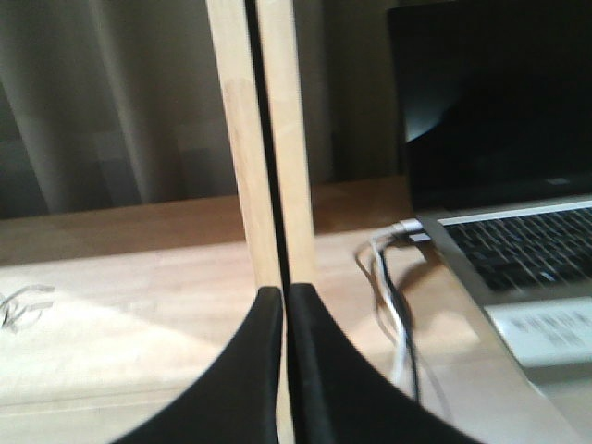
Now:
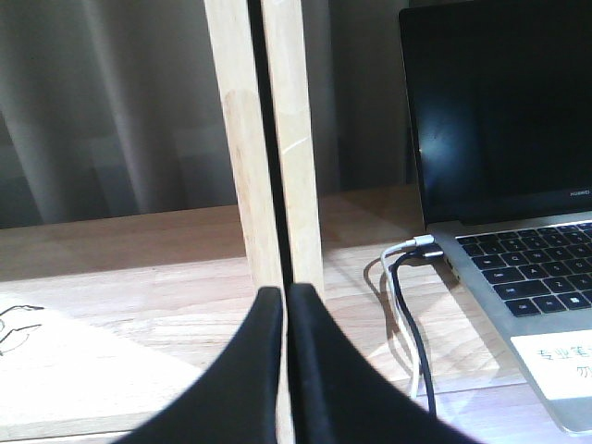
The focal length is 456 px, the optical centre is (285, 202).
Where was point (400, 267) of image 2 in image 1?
[387, 249]
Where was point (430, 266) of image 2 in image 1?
[416, 248]
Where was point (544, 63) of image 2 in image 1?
[524, 59]
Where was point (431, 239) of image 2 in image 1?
[417, 223]
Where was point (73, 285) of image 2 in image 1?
[82, 268]
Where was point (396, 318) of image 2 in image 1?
[384, 296]
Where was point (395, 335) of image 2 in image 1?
[382, 310]
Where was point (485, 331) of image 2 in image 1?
[465, 306]
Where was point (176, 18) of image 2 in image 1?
[177, 17]
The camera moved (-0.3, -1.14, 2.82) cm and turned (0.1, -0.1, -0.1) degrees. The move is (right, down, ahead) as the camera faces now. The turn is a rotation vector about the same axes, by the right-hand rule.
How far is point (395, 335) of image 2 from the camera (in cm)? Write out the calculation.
Match in image 1: (382, 310)
Lens distortion: small
Corrected for the turn = (382, 310) rotated by (-0.1, 0.1, 0.1) degrees = (383, 311)
Disparity in y = 311 - 335 = -24 px
Pixels from centre = 311 - 202 = 109 px
Depth = (focal length * move down - pixels from centre * move ahead) / disparity = (456 * (-1.14) - 109 * 2.82) / (-24) = (-519.84 - 307.38) / (-24) = -827.22 / (-24) = 34.5 cm
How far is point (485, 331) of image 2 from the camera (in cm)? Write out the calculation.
Match in image 1: (465, 306)
Lens distortion: small
Corrected for the turn = (465, 306) rotated by (-0.1, 0.1, 0.1) degrees = (466, 307)
Disparity in y = 307 - 331 = -24 px
Pixels from centre = 307 - 202 = 105 px
Depth = (focal length * move down - pixels from centre * move ahead) / disparity = (456 * (-1.14) - 105 * 2.82) / (-24) = (-519.84 - 296.1) / (-24) = -815.94 / (-24) = 34.0 cm
